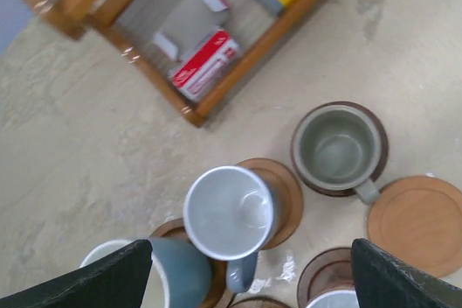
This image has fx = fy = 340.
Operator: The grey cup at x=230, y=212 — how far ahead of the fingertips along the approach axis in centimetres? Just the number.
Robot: 11.3
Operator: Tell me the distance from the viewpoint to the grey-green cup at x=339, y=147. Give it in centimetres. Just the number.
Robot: 31.5
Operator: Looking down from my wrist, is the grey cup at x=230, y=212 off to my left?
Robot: Yes.
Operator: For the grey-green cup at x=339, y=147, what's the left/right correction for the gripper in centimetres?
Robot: 7.4 right
